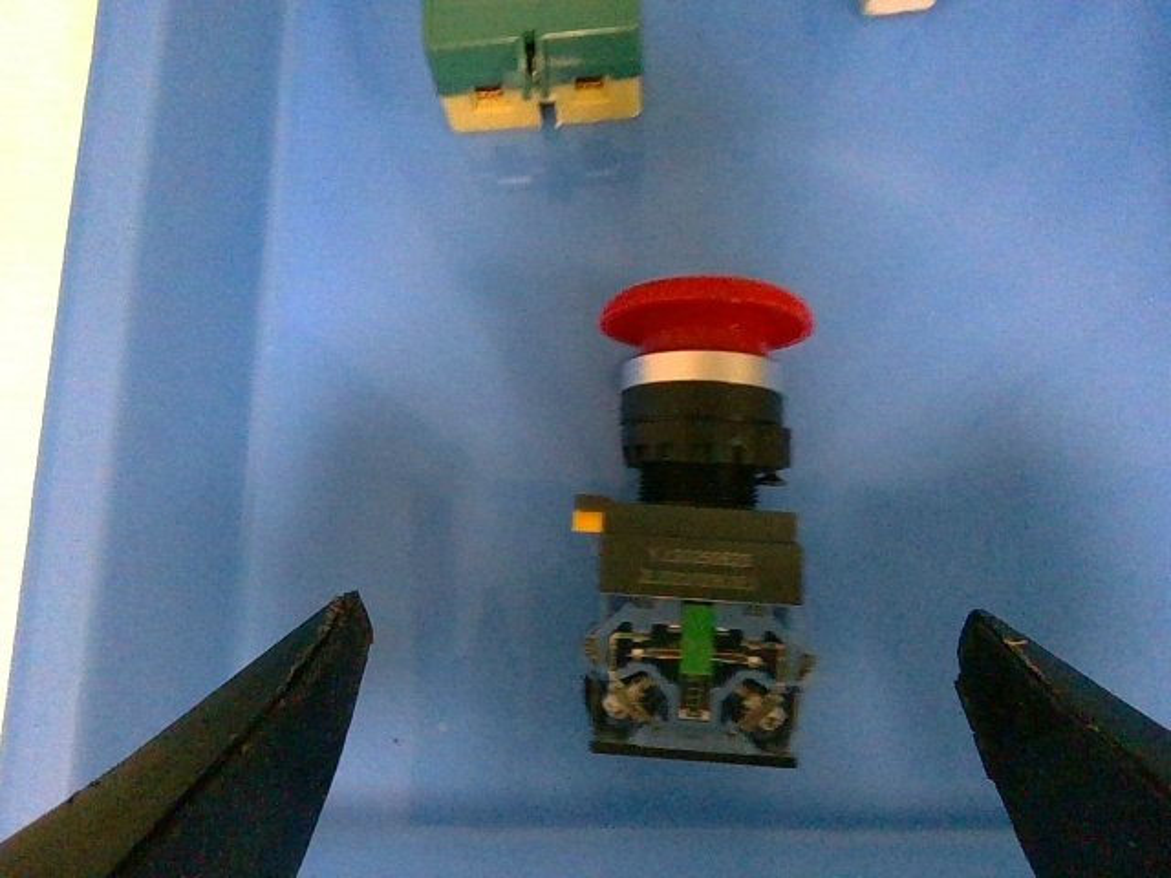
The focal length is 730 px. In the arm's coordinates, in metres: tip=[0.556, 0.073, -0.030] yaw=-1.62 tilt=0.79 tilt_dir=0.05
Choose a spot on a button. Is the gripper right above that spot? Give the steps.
Button: pixel (699, 531)
Spot straight below the gripper: (647, 607)
Error right in the image ≈ 0.007 m
Error up in the image ≈ 0.012 m
Image right, in the arm's axes = (cos(yaw), sin(yaw)) = (cos(-1.62), sin(-1.62)) = (-0.049, -0.999)
Image up, in the arm's axes = (-sin(yaw), cos(yaw)) = (0.999, -0.049)
Move = error right × image right + error up × image up = 0.007 × (-0.049, -0.999) + 0.012 × (0.999, -0.049) = (0.012, -0.008) m
New position = tip + move = (0.556, 0.073) + (0.012, -0.008) = (0.568, 0.065) m
Length of the move = √(0.012² + (-0.008)²) = 0.014 m
Lined up (within 0.02 m)? 0.014 < 0.02, so yes
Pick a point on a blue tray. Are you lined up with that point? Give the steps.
Blue tray: pixel (222, 460)
Spot straight below the gripper: (647, 607)
Error right in the image ≈ -0.087 m
Error up in the image ≈ 0.029 m
Image right, in the arm's axes = (cos(yaw), sin(yaw)) = (cos(-1.62), sin(-1.62)) = (-0.049, -0.999)
Image up, in the arm's axes = (-sin(yaw), cos(yaw)) = (0.999, -0.049)
Move = error right × image right + error up × image up = -0.087 × (-0.049, -0.999) + 0.029 × (0.999, -0.049) = (0.033, 0.085) m
New position = tip + move = (0.556, 0.073) + (0.033, 0.085) = (0.589, 0.158) m
Length of the move = √(0.033² + 0.085²) = 0.091 m
Lined up (within 0.02 m)? 0.091 ≥ 0.02, so no
